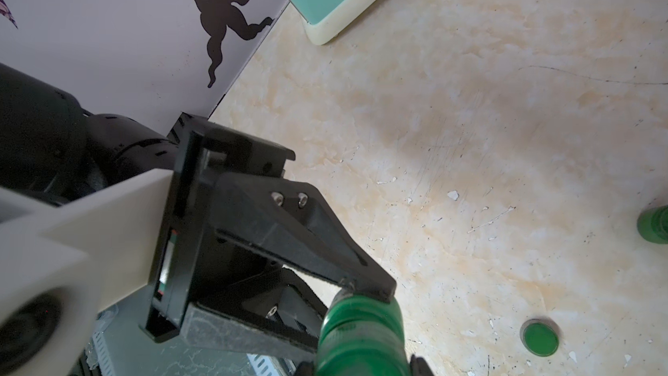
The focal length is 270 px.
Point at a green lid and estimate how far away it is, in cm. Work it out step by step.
Pixel: (539, 336)
Endpoints: (527, 348), (551, 328)
Size in pixels = √((551 - 527)² + (348 - 328)²) = 31 px
Physical size ≈ 3.1 cm
Depth = focal length · physical size / size in pixels = 270 · 3.1 / 31 = 27.0 cm
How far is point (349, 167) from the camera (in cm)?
40.3
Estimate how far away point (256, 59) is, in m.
0.50
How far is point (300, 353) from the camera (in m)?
0.11
